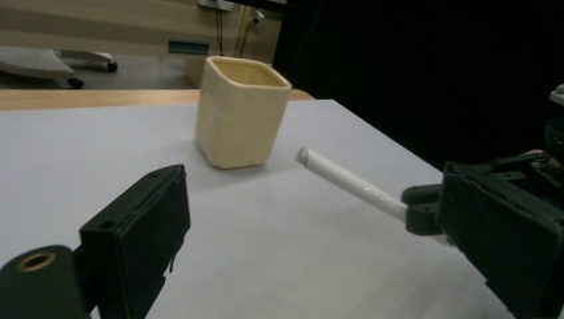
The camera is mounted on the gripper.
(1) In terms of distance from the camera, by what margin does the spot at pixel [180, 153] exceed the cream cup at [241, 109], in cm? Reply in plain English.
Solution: 5.2 cm.
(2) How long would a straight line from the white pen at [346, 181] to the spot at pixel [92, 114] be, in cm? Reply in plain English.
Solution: The distance is about 33.1 cm.
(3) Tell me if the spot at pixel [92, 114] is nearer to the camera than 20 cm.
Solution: no
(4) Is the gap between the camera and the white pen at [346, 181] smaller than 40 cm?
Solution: yes
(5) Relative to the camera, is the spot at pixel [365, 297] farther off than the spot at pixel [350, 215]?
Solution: no
